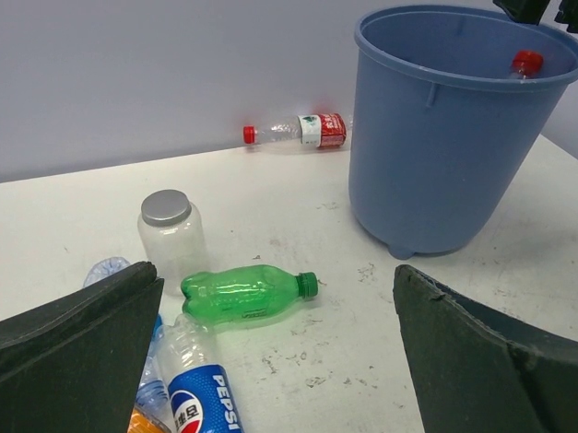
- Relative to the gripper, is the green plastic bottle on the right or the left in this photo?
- left
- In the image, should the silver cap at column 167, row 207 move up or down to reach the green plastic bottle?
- down
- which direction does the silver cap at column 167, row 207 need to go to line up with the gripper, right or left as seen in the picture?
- right
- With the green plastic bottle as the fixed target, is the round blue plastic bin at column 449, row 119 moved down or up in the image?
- down
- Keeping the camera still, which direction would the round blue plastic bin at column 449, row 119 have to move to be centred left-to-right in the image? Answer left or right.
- left
